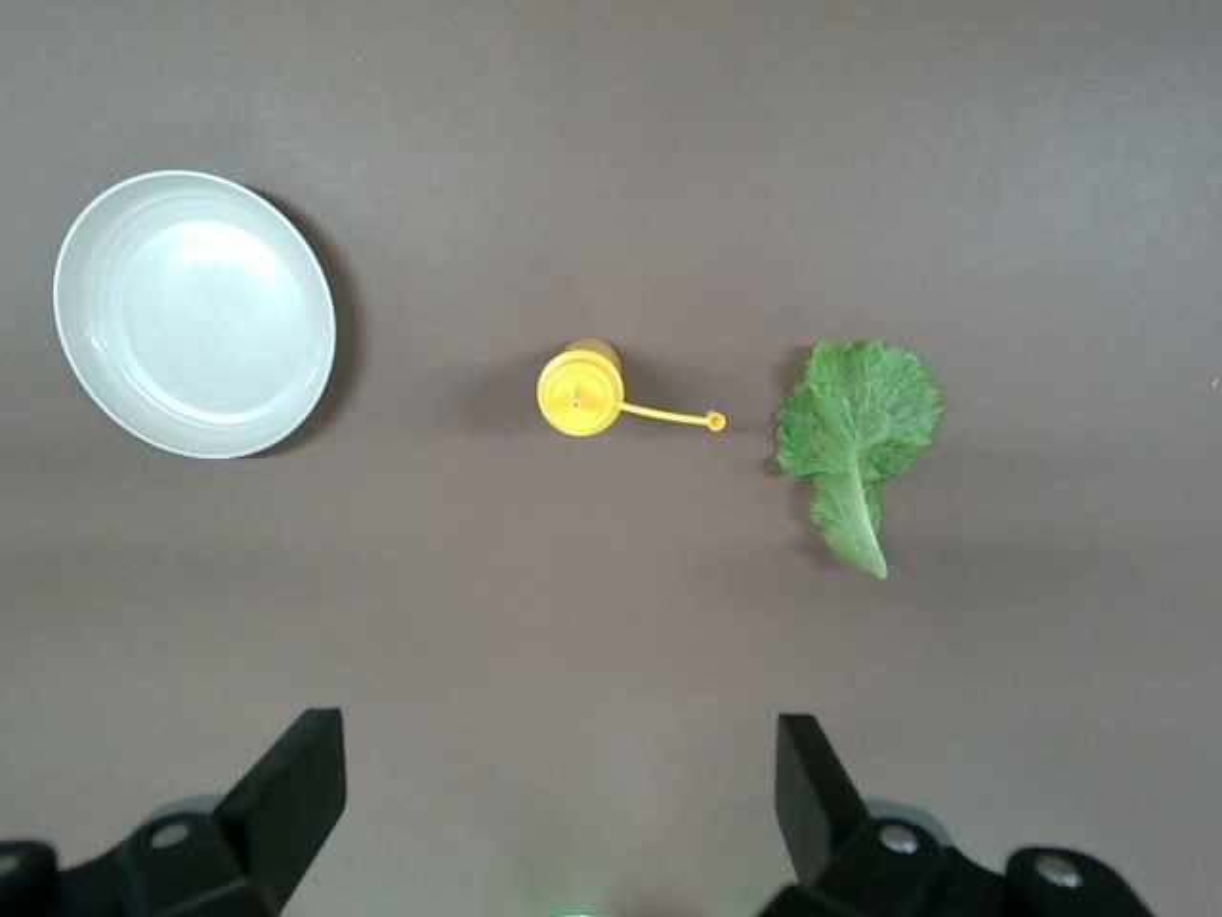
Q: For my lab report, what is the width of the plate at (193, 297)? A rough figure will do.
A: 8 in
